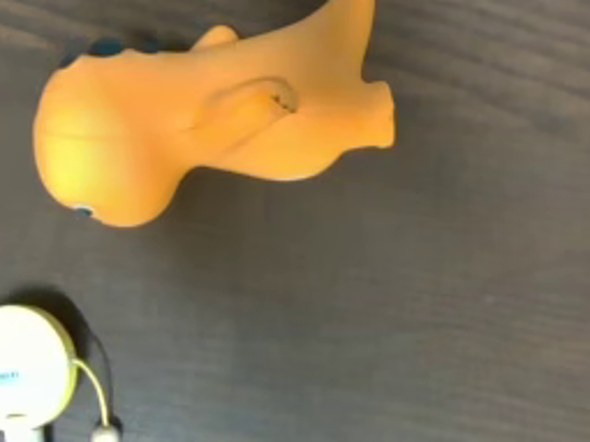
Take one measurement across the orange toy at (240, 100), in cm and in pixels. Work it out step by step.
Physical span ~ 13.1 cm
Endpoints: (39, 172), (362, 57)
Span in pixels = sqrt((362 - 39)**2 + (172 - 57)**2) = 343 px
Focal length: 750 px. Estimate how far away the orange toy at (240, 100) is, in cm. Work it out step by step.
Distance from the camera = focal length * physical span / span in pixels = 750 * 13.1 / 343 = 28.6 cm
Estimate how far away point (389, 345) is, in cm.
33.1
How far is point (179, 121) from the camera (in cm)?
27.4
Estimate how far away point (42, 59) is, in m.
0.336
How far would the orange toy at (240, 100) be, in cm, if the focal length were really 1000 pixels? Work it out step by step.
Distance from the camera = focal length * physical span / span in pixels = 1000 * 13.1 / 343 = 38.2 cm
